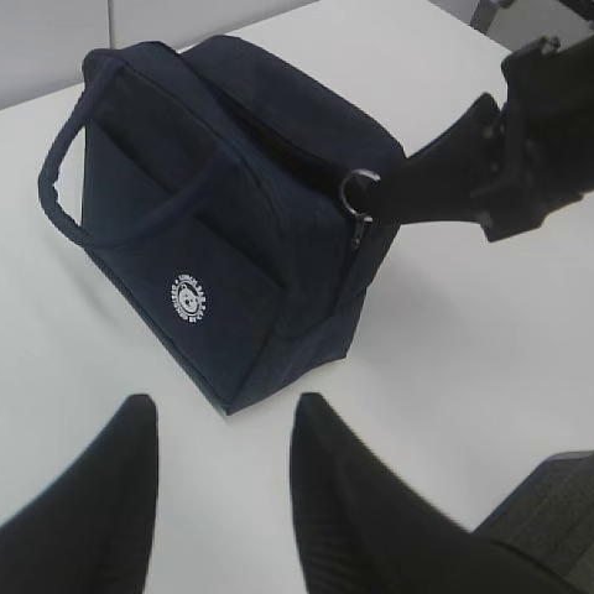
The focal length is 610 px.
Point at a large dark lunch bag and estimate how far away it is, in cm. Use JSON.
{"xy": [222, 154], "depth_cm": 33.3}
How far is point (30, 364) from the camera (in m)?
0.455
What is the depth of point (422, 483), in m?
0.430
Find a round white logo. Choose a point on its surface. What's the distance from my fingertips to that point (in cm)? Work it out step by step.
Where the fingertips would meet: pixel (226, 456), depth ≈ 12.0 cm
Round white logo: pixel (189, 297), depth ≈ 40.9 cm
Ahead = object depth − fingertip depth = 40.9 − 12.0 = 28.9 cm
Right of the fingertips ≈ -1.8 cm
Down from the fingertips ≈ -2.1 cm
Distance = √(ahead² + right² + down²) = √(28.9² + (-1.8)² + (-2.1)²) = 29.0 cm
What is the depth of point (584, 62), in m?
0.264
